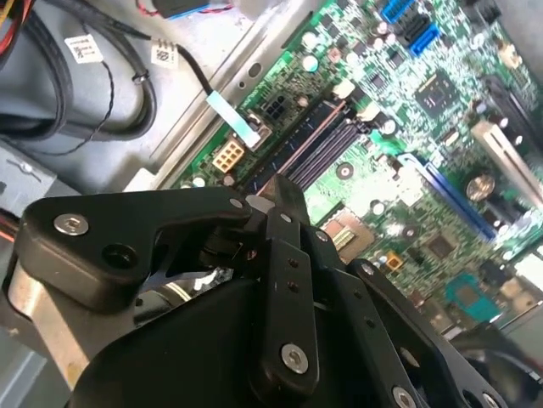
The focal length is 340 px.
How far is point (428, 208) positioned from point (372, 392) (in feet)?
0.673

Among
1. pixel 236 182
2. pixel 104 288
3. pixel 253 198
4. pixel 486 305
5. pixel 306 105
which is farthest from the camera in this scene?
pixel 486 305

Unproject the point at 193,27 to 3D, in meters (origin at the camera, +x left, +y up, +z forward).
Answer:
(0.045, 0.101, 0.192)

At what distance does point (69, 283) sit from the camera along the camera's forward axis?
6.4 centimetres

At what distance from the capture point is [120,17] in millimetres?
184

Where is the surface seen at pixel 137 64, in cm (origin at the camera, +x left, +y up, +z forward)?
(7.4, 7.7, 18.3)

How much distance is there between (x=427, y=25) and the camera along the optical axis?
0.180 meters

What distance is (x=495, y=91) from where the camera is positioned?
19.8 centimetres

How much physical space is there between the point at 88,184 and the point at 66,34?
9.2cm

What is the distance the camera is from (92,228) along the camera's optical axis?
71 millimetres

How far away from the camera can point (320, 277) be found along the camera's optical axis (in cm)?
10.1

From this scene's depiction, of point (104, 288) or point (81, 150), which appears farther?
point (81, 150)

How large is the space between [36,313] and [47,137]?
14.9 cm

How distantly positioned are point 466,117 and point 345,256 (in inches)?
4.84

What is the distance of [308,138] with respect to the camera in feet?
0.581

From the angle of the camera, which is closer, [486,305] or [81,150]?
[81,150]

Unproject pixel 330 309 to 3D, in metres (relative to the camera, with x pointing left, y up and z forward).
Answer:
(-0.016, -0.028, 0.088)

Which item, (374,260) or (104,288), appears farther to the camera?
(374,260)

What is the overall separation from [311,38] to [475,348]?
224 millimetres

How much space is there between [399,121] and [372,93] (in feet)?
0.088

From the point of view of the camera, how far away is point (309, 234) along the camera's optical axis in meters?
0.123

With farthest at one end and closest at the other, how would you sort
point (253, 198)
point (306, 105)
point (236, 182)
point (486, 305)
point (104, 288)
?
point (486, 305) > point (236, 182) > point (306, 105) > point (253, 198) > point (104, 288)

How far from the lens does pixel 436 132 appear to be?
0.216 metres
